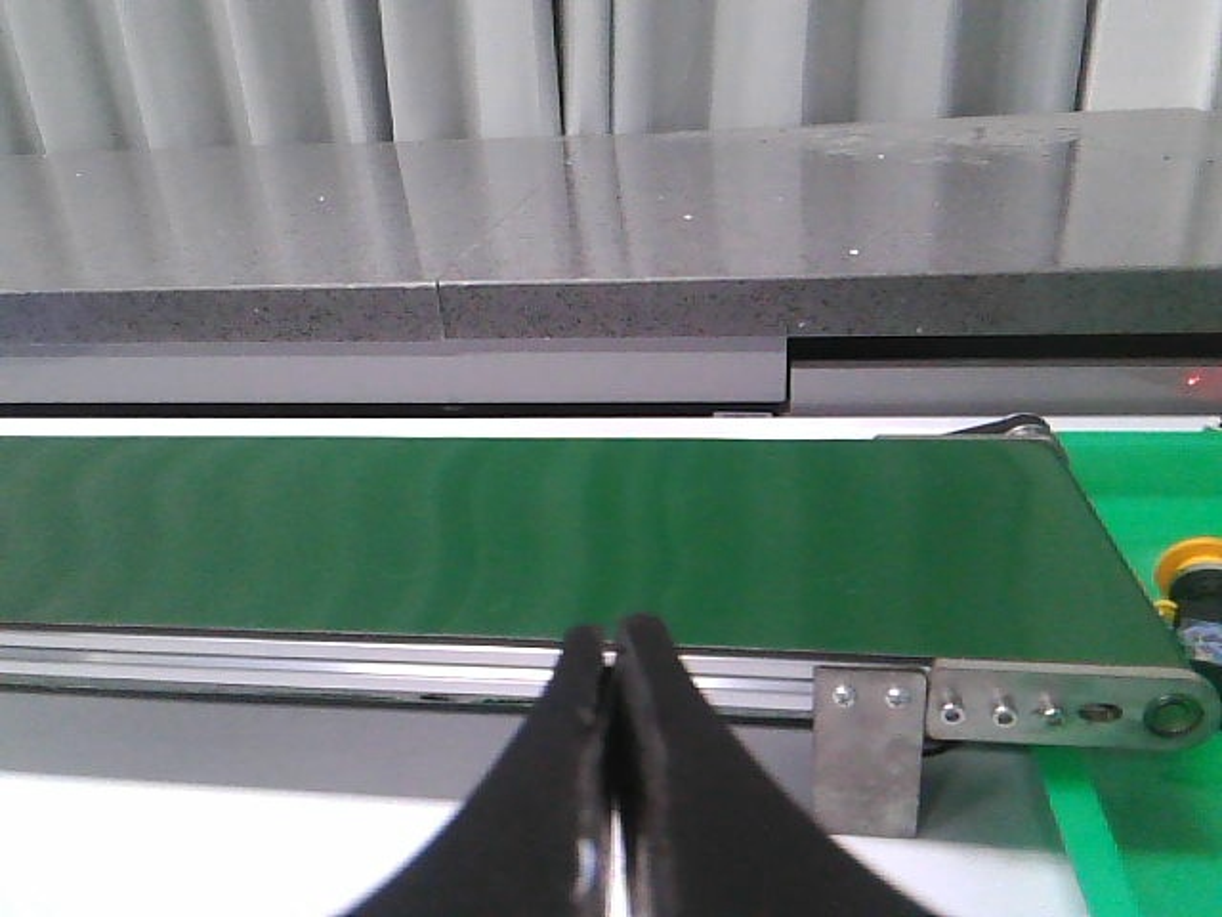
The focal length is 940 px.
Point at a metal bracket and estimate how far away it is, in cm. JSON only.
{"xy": [867, 707], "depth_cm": 29.4}
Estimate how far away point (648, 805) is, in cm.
7.6
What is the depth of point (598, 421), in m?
0.630
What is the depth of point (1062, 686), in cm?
27.9
